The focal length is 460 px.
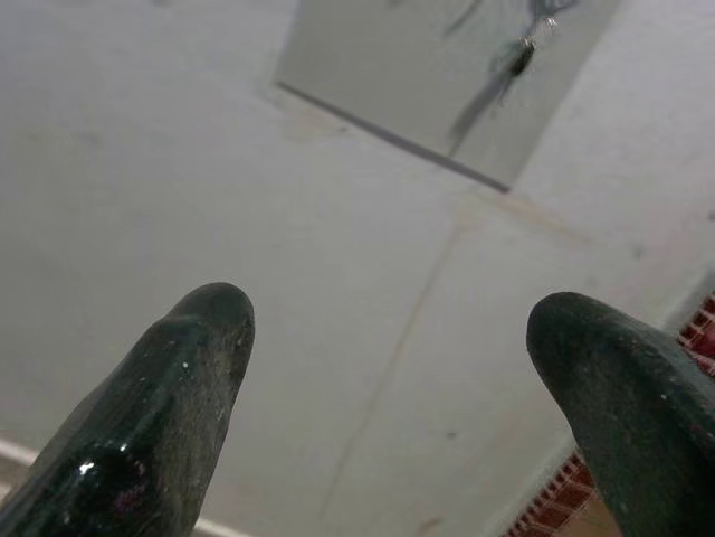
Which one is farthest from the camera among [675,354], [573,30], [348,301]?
[348,301]

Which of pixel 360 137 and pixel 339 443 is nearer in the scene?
pixel 360 137

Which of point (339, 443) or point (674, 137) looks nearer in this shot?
point (674, 137)

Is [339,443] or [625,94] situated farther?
[339,443]

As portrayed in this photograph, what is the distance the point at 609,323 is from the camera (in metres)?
0.080

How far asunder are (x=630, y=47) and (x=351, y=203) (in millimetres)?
328

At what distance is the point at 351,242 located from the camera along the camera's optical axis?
57.5 centimetres

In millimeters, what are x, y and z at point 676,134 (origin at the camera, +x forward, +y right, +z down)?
(486, 329, -139)

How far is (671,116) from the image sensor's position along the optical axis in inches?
18.86

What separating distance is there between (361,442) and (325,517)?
192mm

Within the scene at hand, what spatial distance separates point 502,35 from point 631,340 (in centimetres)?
46.6

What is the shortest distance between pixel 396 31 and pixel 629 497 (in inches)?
19.09

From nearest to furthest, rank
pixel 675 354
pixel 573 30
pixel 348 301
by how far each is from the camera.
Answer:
pixel 675 354, pixel 573 30, pixel 348 301

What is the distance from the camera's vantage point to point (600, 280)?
55.9 cm

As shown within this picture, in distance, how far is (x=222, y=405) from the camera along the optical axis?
0.084 meters

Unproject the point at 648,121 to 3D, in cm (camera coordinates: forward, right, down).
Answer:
(48.3, 29.8, -15.2)

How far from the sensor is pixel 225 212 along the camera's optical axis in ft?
1.897

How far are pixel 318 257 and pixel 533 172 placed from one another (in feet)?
0.903

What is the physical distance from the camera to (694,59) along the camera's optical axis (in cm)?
45.7

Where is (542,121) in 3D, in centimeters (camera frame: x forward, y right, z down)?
(49.0, 18.9, -15.4)

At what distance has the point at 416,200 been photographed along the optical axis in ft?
1.780

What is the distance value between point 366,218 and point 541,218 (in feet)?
0.671

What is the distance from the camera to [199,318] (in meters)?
0.080
